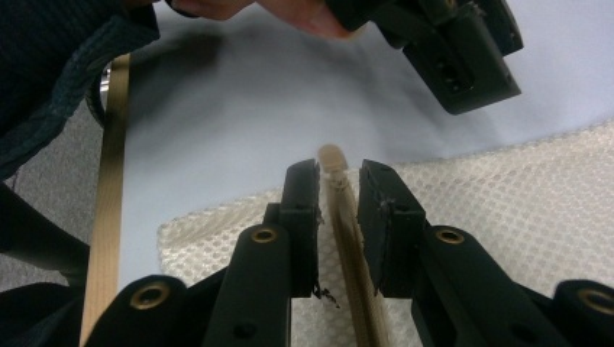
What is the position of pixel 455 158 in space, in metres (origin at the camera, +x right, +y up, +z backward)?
(0.067, 0.007, -0.142)

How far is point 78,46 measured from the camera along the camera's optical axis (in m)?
0.116

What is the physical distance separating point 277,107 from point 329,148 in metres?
0.037

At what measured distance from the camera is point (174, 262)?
0.122 m

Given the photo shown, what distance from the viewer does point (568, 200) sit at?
127 mm

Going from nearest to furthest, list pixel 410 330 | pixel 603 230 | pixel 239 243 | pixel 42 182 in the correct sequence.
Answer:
pixel 239 243 → pixel 410 330 → pixel 603 230 → pixel 42 182

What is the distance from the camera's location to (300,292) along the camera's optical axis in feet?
0.247

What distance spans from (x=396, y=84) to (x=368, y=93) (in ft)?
0.052

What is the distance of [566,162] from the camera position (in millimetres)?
134

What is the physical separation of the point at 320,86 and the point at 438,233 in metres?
0.120

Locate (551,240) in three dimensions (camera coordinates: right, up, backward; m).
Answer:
(0.095, -0.026, -0.121)

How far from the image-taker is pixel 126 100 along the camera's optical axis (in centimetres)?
19.5

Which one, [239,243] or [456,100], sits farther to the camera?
[456,100]

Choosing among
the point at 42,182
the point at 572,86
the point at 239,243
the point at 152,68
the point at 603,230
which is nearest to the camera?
the point at 239,243

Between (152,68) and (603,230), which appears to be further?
(152,68)

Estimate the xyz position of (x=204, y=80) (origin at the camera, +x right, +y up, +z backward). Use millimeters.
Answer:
(-58, 53, -179)

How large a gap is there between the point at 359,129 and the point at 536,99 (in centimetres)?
8.9

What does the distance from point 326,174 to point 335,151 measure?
1.6 centimetres

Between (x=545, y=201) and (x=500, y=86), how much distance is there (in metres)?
0.057

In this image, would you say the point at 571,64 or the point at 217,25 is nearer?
the point at 571,64

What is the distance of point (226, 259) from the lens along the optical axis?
0.357ft

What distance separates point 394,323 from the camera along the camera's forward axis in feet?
0.331

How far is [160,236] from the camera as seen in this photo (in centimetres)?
12.7
